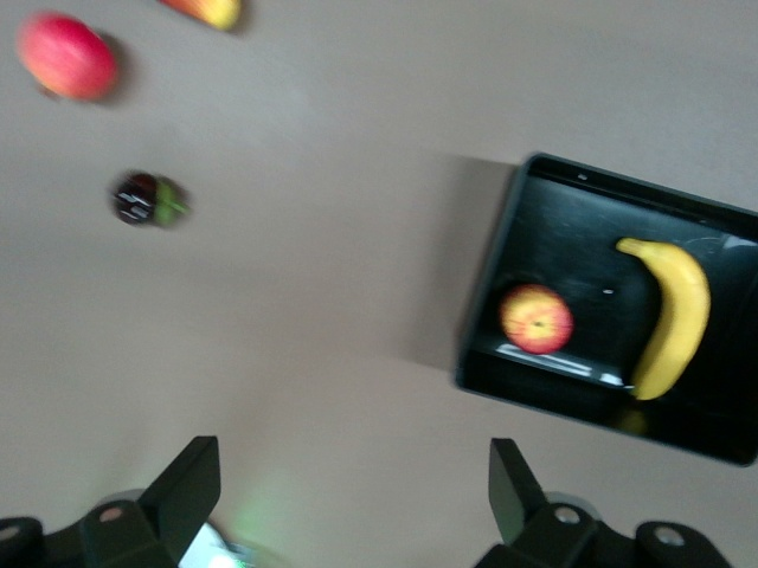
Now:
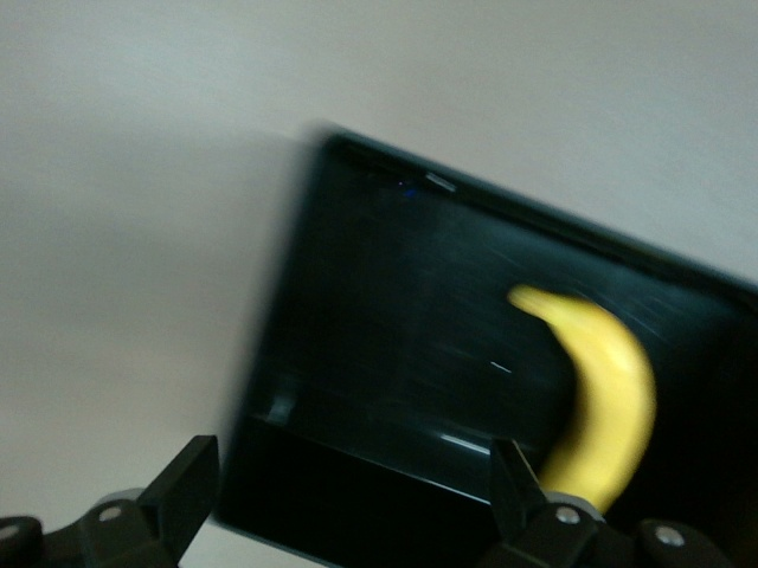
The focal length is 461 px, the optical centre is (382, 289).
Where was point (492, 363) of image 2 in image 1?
[604, 290]
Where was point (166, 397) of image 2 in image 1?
[387, 332]
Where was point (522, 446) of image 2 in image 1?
[624, 341]
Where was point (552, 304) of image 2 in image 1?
[643, 246]
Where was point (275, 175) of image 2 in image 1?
[464, 181]
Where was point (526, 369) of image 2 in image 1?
[626, 291]
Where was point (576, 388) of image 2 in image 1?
[659, 301]
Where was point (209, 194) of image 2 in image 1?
[420, 196]
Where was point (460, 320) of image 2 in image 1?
[583, 263]
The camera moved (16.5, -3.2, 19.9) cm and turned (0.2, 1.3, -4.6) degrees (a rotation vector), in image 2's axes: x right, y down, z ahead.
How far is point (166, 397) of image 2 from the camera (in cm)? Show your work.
In image 1: (387, 332)
Lens distortion: small
Without the rotation = (387, 332) rotated by (-0.2, -1.3, 4.6) degrees = (373, 333)
Disparity in x = 373 - 166 = 207 px
Pixels from centre = 373 - 382 = -9 px
Depth = (focal length · move right - pixels from centre · move ahead) / disparity = (461 · 16.5 - (-9) · 19.9) / 207 = (7606.5 - (-179.1)) / 207 = 7785.6 / 207 = 37.6 cm
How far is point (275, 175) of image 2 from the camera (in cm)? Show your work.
In image 1: (464, 181)
Lens distortion: small
Without the rotation = (464, 181) rotated by (-0.2, -1.3, 4.6) degrees = (461, 190)
Disparity in x = 461 - 275 = 186 px
Pixels from centre = 461 - 382 = 79 px
Depth = (focal length · move right - pixels from centre · move ahead) / disparity = (461 · 16.5 - 79 · 19.9) / 186 = (7606.5 - 1572.1) / 186 = 6034.4 / 186 = 32.4 cm
